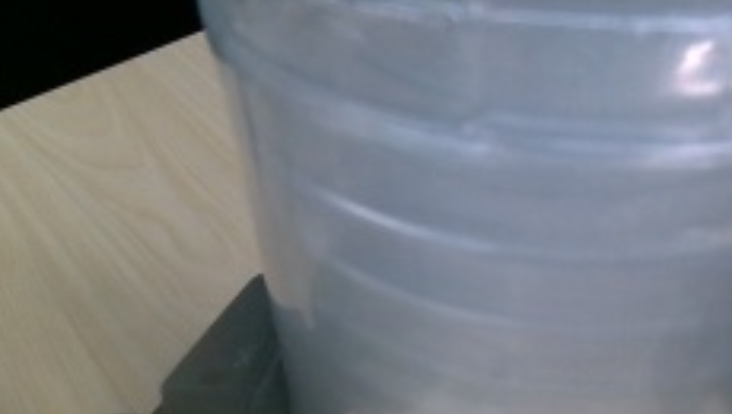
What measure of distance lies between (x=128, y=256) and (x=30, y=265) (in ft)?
0.14

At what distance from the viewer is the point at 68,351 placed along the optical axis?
28.1 cm

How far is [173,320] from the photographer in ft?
0.93

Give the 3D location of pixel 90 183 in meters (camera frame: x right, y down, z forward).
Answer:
(-0.134, -0.011, 0.367)

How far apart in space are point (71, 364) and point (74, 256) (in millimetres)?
64

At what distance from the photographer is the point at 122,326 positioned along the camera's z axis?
28.7 cm

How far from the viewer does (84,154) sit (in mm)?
388

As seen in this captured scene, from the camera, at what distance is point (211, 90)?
42.0 centimetres

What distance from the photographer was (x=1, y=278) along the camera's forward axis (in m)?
0.32

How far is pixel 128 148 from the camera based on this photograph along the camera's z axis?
38.6cm

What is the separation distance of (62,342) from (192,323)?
51 millimetres

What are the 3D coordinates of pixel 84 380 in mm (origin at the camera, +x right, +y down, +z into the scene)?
(-103, 65, 268)

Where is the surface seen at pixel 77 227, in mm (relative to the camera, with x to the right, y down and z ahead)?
(-130, 11, 339)

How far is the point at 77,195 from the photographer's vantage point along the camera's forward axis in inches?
14.18

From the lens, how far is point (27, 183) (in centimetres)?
37.5
